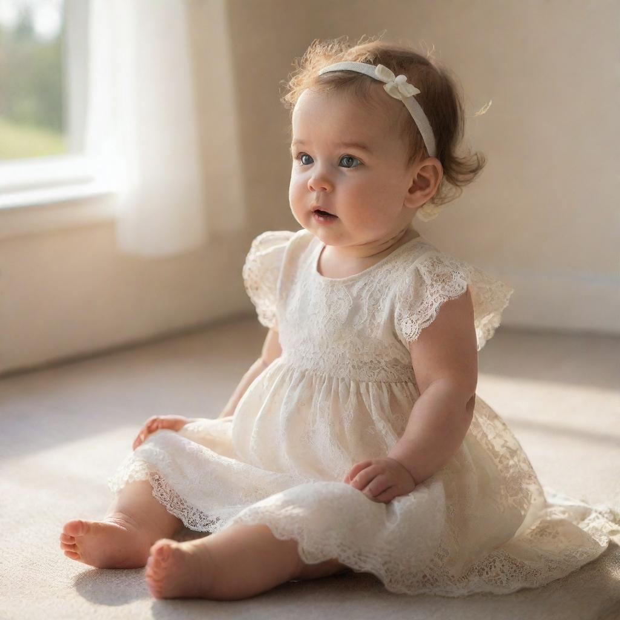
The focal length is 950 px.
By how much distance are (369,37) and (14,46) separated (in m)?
0.93

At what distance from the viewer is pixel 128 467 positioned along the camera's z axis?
124 cm

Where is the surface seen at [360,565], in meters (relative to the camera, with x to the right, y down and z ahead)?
(0.05, 0.27, 1.02)

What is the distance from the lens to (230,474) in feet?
3.93

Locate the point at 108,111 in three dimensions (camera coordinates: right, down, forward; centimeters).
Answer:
(-50, -49, 236)

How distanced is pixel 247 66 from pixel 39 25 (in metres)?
0.59

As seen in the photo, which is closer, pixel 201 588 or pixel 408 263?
pixel 201 588

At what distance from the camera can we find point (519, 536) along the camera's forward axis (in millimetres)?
1229

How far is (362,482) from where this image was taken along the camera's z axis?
3.48 ft

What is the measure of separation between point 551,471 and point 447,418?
19.7 inches

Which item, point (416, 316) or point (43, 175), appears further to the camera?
point (43, 175)

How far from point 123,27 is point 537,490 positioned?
1506 millimetres

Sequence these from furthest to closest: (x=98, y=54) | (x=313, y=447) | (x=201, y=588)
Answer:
(x=98, y=54), (x=313, y=447), (x=201, y=588)

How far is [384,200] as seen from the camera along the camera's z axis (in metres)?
1.20

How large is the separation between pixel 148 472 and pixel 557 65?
1653mm

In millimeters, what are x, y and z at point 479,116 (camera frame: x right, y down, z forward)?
(441, -503, 2463)

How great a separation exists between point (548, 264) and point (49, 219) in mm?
1271

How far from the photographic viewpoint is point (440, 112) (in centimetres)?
123

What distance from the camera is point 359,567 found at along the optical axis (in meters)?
1.02

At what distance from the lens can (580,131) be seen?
239 cm

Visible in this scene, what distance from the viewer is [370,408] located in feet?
3.90

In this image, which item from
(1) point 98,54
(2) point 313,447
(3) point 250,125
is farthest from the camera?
(3) point 250,125

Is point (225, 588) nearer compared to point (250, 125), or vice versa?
point (225, 588)
